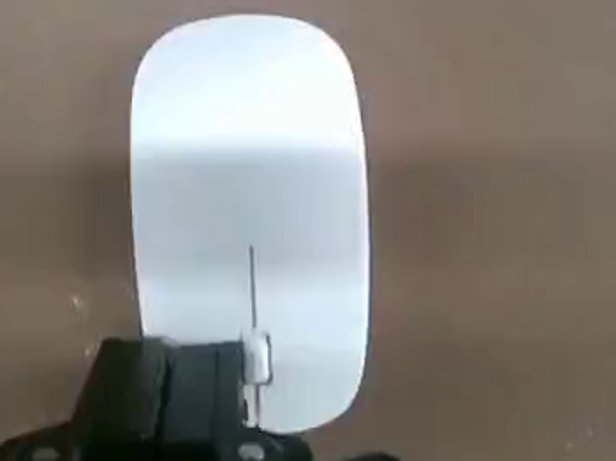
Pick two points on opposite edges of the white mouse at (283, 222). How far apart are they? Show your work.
Physical span ≈ 5.8 cm
Opposite edges: (134, 228), (367, 220)
Span in the image = √((367 − 134)² + (228 − 220)²) = 233 px
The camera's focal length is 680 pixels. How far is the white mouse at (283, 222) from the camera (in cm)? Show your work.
Depth = focal length × physical span ÷ span in the image = 680 × 5.8 ÷ 233 = 16.9 cm
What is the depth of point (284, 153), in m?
0.170
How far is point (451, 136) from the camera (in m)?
0.182
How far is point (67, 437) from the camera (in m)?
0.104
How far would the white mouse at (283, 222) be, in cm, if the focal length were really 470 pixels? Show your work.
Depth = focal length × physical span ÷ span in the image = 470 × 5.8 ÷ 233 = 11.7 cm
